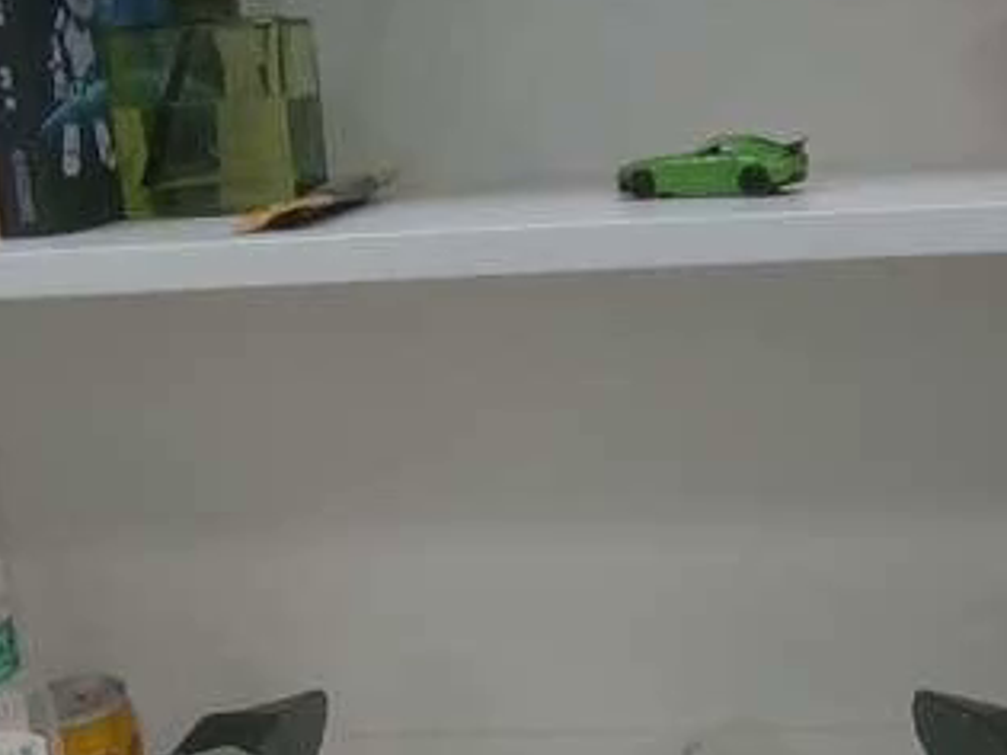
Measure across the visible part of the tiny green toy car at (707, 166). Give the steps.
True size ≈ 7.8 cm
Opposite edges: (620, 171), (806, 162)
Apparent size = √((806 − 620)² + (171 − 162)²) = 186 px
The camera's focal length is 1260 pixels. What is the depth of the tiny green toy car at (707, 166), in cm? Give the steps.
Depth = focal length × true size ÷ apparent size = 1260 × 7.8 ÷ 186 = 52.8 cm
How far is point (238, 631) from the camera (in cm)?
79.4
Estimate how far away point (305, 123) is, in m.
0.595
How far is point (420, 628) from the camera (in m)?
0.783
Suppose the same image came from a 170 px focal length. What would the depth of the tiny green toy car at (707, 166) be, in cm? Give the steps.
Depth = focal length × true size ÷ apparent size = 170 × 7.8 ÷ 186 = 7.1 cm
